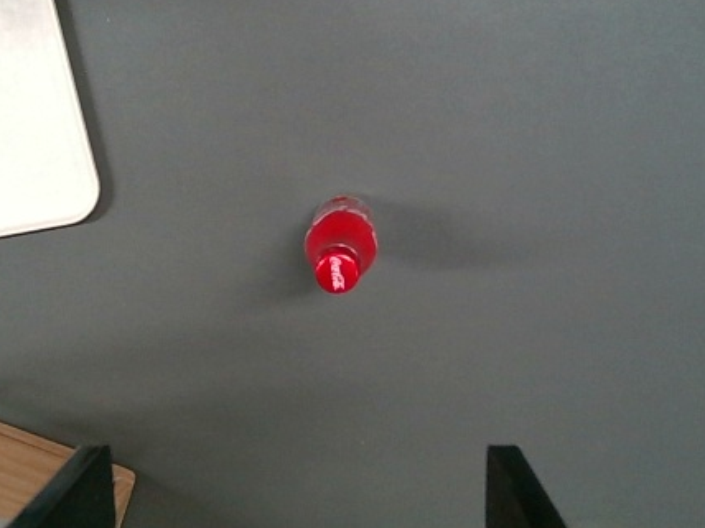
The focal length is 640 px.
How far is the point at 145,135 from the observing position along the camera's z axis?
55.6 cm

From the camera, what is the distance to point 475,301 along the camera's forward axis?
0.590 meters

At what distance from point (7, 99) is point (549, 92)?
18.76 inches

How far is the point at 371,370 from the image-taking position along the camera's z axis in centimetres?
60.7

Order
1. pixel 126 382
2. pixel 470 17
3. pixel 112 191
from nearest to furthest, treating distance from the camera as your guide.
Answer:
pixel 470 17, pixel 112 191, pixel 126 382

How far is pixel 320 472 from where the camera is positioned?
633mm

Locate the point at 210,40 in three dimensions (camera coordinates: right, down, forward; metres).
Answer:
(-0.123, -0.193, 0.536)

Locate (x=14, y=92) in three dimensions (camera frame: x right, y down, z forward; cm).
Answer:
(-30.1, -15.3, 54.7)

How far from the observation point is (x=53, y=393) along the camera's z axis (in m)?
0.616

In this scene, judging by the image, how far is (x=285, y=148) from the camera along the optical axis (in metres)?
0.558

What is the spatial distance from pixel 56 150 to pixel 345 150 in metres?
0.260

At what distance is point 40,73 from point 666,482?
701 mm

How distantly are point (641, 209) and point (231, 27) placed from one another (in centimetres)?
39.4

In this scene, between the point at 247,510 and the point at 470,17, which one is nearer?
the point at 470,17

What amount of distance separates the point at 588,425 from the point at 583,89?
315mm

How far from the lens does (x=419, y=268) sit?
58.3 centimetres

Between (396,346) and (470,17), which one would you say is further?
(396,346)

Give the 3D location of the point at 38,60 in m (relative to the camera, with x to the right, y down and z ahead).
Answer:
(-0.276, -0.180, 0.540)

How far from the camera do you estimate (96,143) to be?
0.558 meters

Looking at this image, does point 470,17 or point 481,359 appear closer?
point 470,17

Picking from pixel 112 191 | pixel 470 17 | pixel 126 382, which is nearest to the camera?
pixel 470 17

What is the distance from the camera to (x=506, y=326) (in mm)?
595

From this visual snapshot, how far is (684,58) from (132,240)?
509 mm
